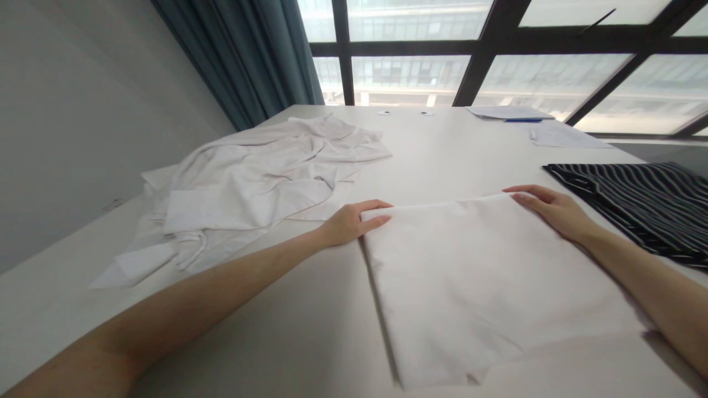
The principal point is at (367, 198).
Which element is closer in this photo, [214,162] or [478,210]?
[478,210]

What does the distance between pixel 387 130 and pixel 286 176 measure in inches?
17.38

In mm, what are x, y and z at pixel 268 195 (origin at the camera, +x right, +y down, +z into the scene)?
(-197, -9, 344)

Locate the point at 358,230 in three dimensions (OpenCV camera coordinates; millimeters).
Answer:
(-14, 60, 245)

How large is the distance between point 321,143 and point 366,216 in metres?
0.35

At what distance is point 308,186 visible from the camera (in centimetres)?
36.4

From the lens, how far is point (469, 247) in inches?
9.87

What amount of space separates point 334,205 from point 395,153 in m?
0.29

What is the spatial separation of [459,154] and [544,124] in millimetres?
473

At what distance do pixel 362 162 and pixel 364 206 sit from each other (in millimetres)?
230

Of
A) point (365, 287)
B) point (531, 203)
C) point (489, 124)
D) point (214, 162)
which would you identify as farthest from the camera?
point (489, 124)

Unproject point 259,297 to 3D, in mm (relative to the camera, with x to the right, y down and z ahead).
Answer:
(-140, 170, 223)

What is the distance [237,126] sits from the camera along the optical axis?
122.0 centimetres

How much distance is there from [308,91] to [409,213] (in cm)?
124.1

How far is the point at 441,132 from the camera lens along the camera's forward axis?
0.62 metres

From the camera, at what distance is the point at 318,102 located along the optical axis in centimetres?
111.9

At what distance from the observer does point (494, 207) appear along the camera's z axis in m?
0.29

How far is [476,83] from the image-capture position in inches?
42.07

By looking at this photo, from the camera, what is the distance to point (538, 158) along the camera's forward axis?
1.612 feet

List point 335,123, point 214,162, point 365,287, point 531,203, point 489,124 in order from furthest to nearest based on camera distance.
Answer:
point 489,124 > point 335,123 > point 214,162 > point 531,203 > point 365,287

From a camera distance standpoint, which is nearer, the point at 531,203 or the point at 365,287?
the point at 365,287

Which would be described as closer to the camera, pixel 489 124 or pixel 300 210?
pixel 300 210

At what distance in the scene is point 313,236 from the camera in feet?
0.78
